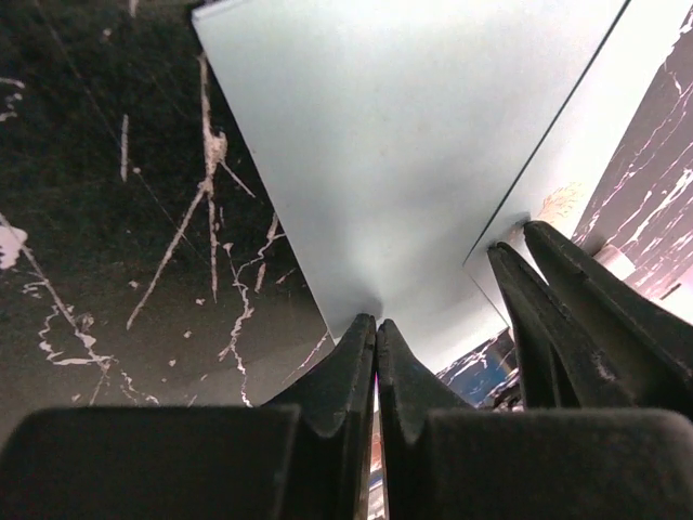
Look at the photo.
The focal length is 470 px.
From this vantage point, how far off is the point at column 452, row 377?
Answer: Somewhere near 29.0 centimeters.
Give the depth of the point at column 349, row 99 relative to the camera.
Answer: 7.7 centimeters, roughly.
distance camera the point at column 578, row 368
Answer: It's about 11.9 centimeters away.
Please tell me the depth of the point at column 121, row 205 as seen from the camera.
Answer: Roughly 7.1 centimeters.
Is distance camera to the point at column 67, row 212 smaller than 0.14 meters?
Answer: Yes.
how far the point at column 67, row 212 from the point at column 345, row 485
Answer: 5.3 centimeters or so.
